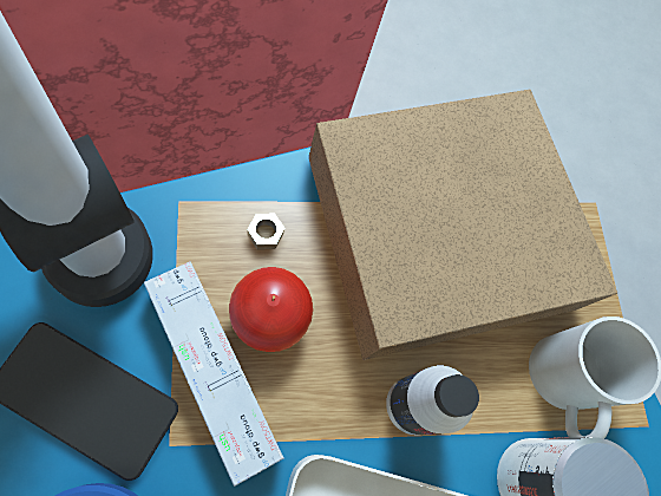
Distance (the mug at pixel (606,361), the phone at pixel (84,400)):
48.5 cm.
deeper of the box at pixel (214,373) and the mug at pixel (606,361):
The mug.
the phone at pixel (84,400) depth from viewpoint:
50.2 cm.
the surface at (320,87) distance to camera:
111.0 cm.
